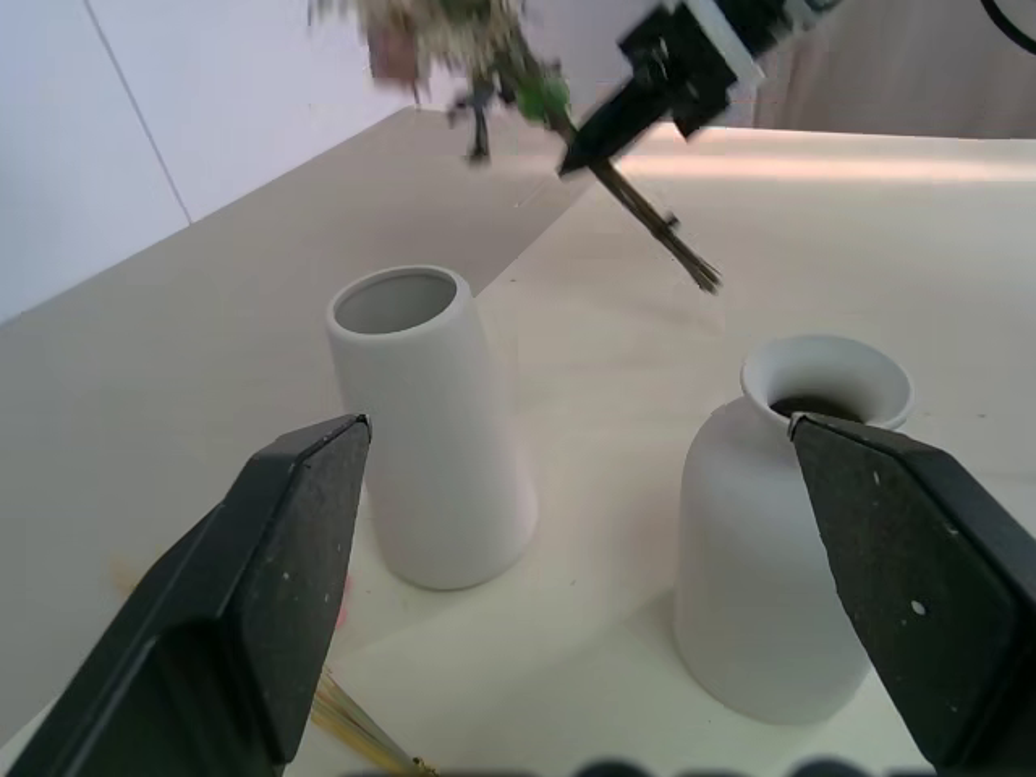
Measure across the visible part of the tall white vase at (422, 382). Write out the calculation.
Actual size: about 14.6 cm
Endpoints: (395, 268), (472, 584)
Size in pixels = sqrt((472 - 395)^2 + (584 - 268)^2) = 325 px
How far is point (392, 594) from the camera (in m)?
0.299
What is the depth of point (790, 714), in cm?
22.8
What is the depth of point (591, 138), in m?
0.342
